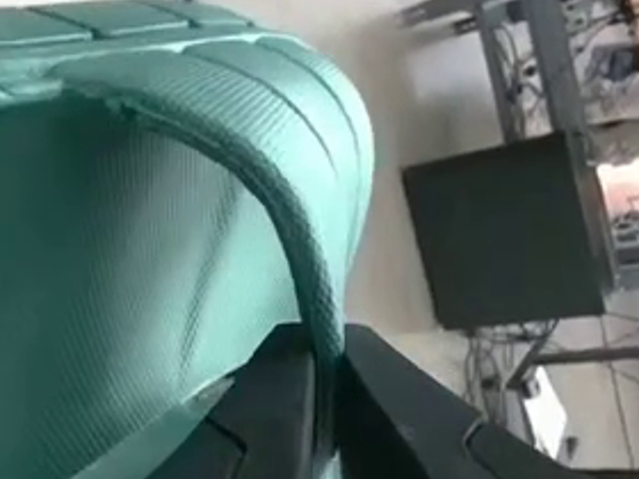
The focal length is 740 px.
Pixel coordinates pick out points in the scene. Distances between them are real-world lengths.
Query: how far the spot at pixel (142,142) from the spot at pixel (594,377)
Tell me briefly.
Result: ~3.93 m
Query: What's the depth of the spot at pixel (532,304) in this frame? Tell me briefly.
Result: About 2.47 m from the camera.
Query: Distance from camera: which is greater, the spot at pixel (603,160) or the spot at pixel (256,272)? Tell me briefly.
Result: Farther: the spot at pixel (603,160)
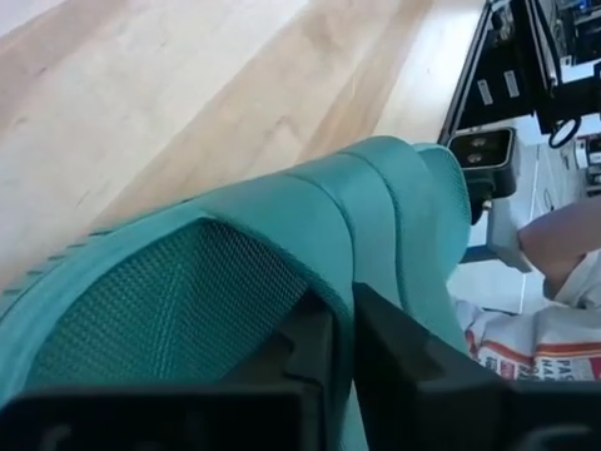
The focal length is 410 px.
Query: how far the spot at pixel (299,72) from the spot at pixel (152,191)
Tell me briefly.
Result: ~0.10 m
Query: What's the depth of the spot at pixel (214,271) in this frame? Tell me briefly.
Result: About 0.10 m from the camera.
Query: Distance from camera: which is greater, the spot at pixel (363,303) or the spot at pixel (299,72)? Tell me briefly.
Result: Farther: the spot at pixel (299,72)
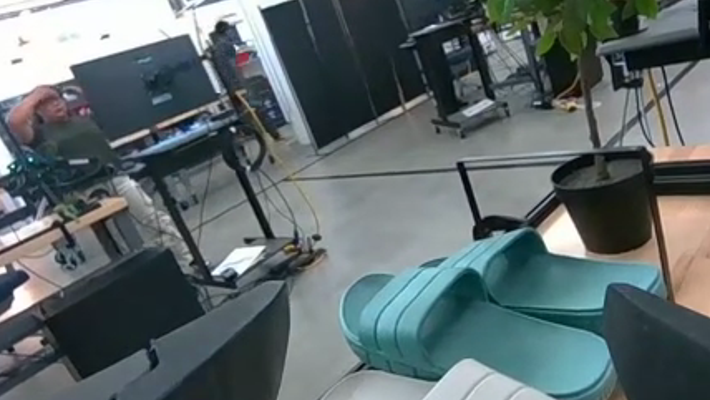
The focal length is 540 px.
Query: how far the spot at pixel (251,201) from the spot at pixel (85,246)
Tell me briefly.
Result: ~1.00 m
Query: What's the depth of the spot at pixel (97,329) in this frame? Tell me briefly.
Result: About 2.47 m from the camera.
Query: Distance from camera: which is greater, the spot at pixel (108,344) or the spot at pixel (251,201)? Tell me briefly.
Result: Farther: the spot at pixel (251,201)
